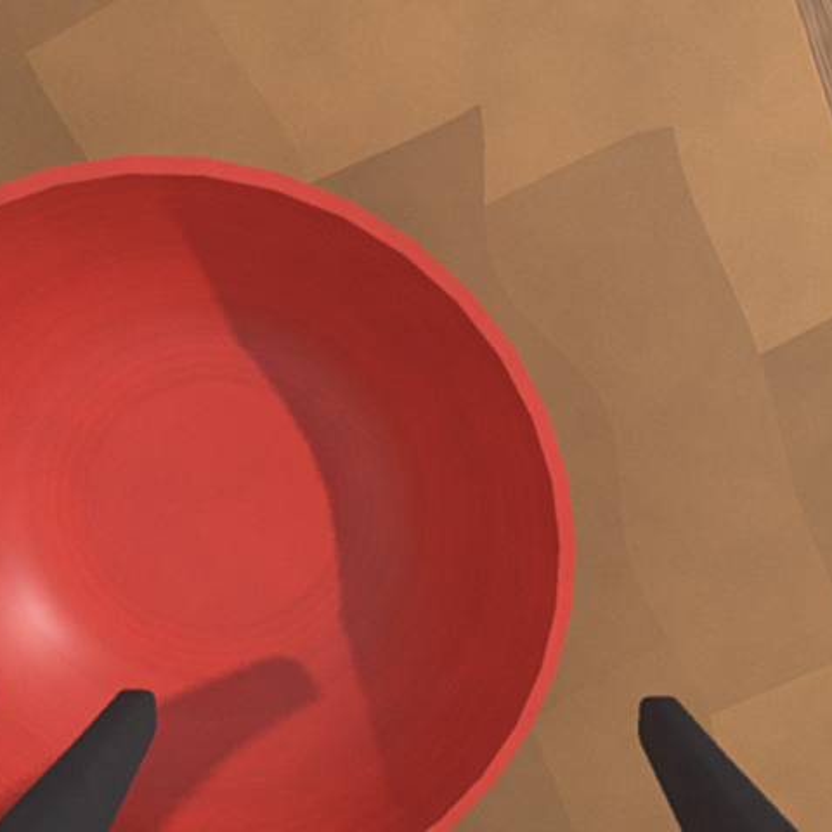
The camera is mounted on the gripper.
In a straight line, how far is the bowl at pixel 182,508 from the fingertips?
About 8.5 centimetres.
The surface at 71,45 is the target. How far do I shift sideways and vertically to align?
About 7.3 centimetres to the left and 12.1 centimetres up.
Work out how much the end effector should move sideways and vertically to point at the surface at 694,448.
About 7.4 centimetres to the right and 2.7 centimetres up.
